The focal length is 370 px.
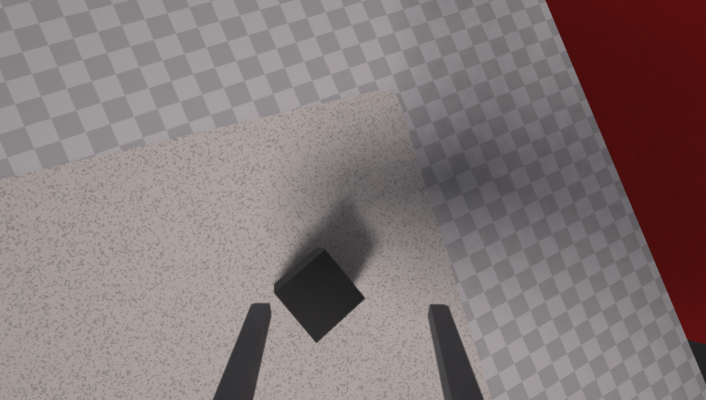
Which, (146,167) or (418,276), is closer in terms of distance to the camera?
(146,167)

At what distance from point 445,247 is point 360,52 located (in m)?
0.141

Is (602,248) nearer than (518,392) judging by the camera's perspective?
No

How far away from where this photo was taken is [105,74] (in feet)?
0.698

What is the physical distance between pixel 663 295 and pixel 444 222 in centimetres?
18.4

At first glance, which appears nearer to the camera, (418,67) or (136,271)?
(136,271)

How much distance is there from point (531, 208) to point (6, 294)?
317mm

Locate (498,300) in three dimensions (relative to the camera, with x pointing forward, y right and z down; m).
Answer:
(0.252, 0.098, 0.068)

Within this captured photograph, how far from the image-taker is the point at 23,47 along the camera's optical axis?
20.5cm

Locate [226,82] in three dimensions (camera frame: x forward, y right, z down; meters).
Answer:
(0.227, -0.077, -0.071)

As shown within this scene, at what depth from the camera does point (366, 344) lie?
231 millimetres

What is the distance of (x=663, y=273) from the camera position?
0.580m

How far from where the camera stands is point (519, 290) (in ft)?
0.841

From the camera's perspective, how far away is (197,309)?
21.2 cm

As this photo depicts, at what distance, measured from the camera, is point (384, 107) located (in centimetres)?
24.6

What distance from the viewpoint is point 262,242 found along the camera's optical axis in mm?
223

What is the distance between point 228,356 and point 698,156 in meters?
0.589
